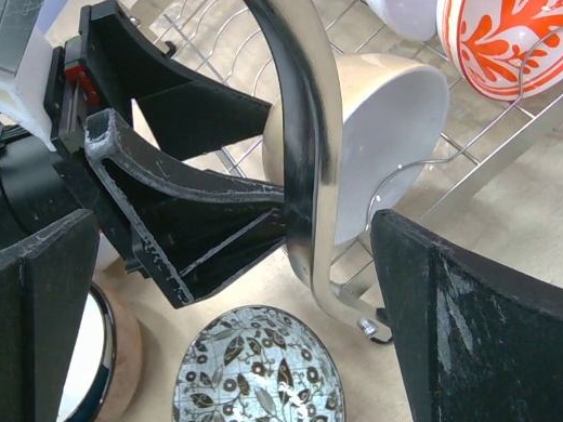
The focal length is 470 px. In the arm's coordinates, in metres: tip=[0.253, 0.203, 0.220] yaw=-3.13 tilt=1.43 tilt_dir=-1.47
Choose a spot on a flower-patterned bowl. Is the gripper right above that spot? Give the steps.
Flower-patterned bowl: pixel (258, 370)
Going straight down, the gripper lands at: (403, 326)
Offset right in the image: about -0.092 m
Offset up in the image: about -0.025 m
Image right, in the arm's axes = (cos(yaw), sin(yaw)) = (cos(-3.13), sin(-3.13)) = (-1.000, -0.012)
Image up, in the arm's axes = (-sin(yaw), cos(yaw)) = (0.012, -1.000)
Move = offset right * image right + offset up * image up = -0.092 * (-1.000, -0.012) + (-0.025) * (0.012, -1.000) = (0.092, 0.026) m
Target = tip + move = (0.253, 0.203) + (0.092, 0.026) = (0.345, 0.229) m
Length of the move = sqrt(0.092^2 + 0.026^2) = 0.096 m
Lined up (within 0.02 m)? 0.096 >= 0.02, so no
